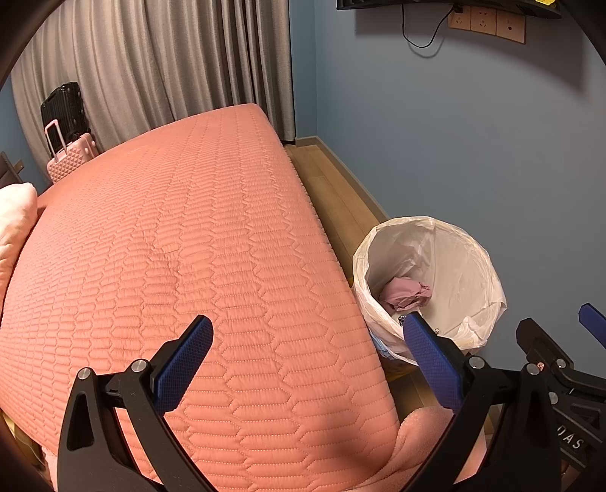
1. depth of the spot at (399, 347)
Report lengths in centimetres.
27 centimetres
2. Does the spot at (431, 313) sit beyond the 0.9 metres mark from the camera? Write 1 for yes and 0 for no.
0
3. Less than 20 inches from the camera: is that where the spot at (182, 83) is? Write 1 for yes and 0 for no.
0
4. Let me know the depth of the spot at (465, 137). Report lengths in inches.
20 inches
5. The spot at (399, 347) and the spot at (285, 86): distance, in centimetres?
174 centimetres
